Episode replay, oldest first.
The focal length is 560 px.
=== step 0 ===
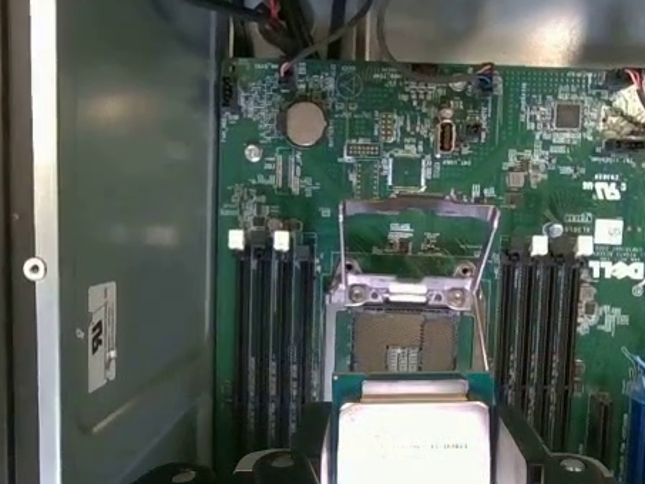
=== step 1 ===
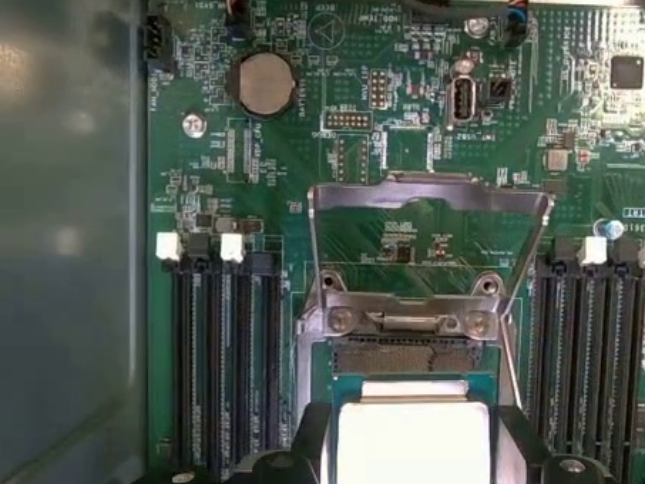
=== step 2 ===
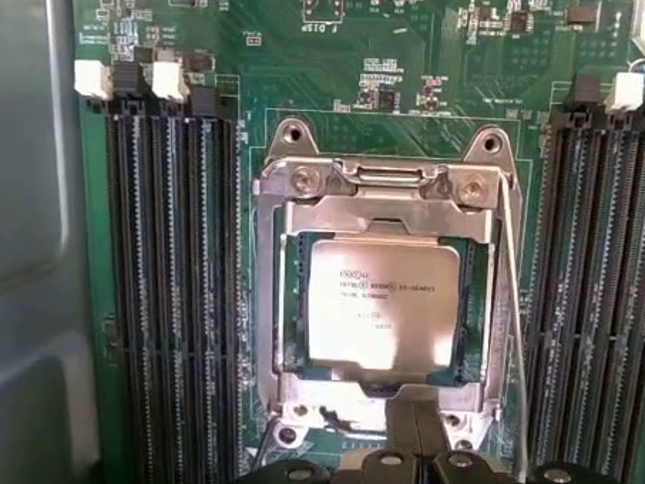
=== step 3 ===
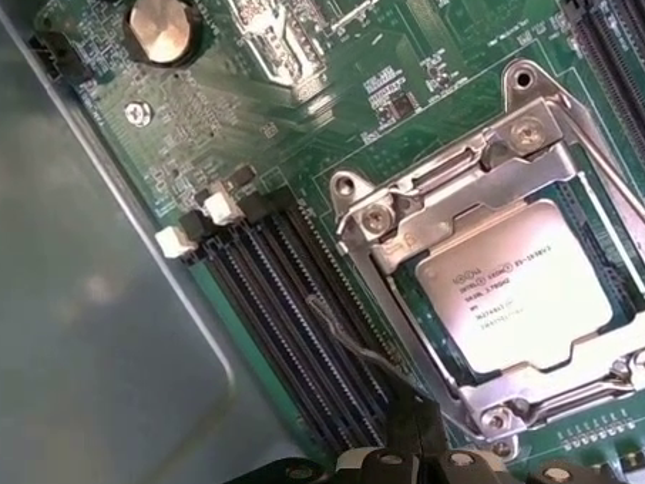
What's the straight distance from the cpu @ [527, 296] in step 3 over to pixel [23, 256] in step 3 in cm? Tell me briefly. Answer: 12.9 centimetres
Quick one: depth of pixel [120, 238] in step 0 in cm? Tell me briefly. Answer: Pixel [120, 238] in step 0 sits about 17.5 centimetres away.
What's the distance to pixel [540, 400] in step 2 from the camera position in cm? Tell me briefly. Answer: Estimated at 16.3 centimetres.
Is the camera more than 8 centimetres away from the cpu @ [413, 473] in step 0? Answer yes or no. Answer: yes
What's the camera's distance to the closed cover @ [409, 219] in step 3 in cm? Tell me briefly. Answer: Maybe 15.2 centimetres.
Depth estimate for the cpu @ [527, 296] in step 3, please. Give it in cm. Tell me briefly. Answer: About 14.6 centimetres.
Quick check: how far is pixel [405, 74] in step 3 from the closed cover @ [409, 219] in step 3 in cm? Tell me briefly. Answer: roughly 3.9 centimetres
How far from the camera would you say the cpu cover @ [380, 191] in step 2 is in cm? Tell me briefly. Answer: Depth: 15.5 centimetres.
